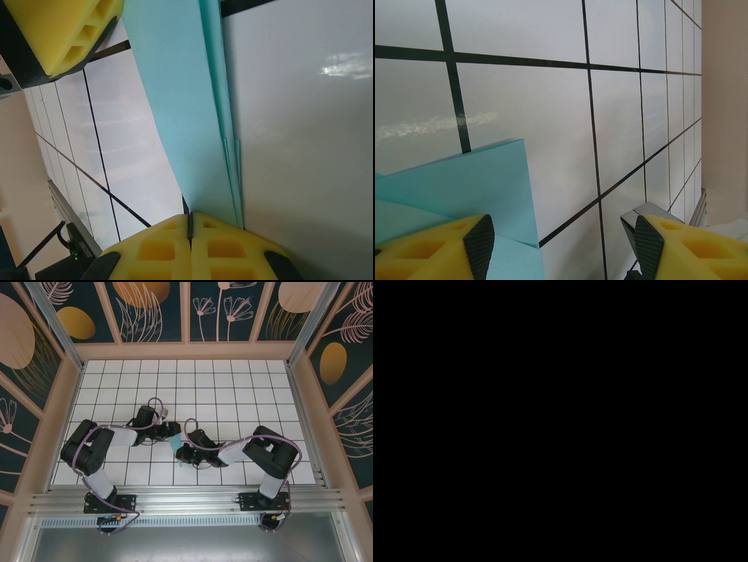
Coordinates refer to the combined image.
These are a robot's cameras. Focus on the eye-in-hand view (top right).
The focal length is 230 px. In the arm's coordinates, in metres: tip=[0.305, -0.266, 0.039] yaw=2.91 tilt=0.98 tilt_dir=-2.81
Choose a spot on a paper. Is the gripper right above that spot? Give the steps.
Paper: pixel (469, 181)
Spot straight below the gripper: (512, 210)
Offset right in the image ≈ -0.023 m
Offset up in the image ≈ 0.018 m
Image right, in the arm's axes = (cos(yaw), sin(yaw)) = (cos(2.91), sin(2.91)) = (-0.973, 0.230)
Image up, in the arm's axes = (-sin(yaw), cos(yaw)) = (-0.230, -0.973)
Move = offset right × image right + offset up × image up = -0.023 × (-0.973, 0.230) + 0.018 × (-0.230, -0.973) = (0.018, -0.023) m
Target = tip + move = (0.305, -0.266) + (0.018, -0.023) = (0.323, -0.289) m
Distance to move = √(0.018² + (-0.023)²) = 0.029 m
Lined up (within 0.02 m)? 0.029 ≥ 0.02, so no
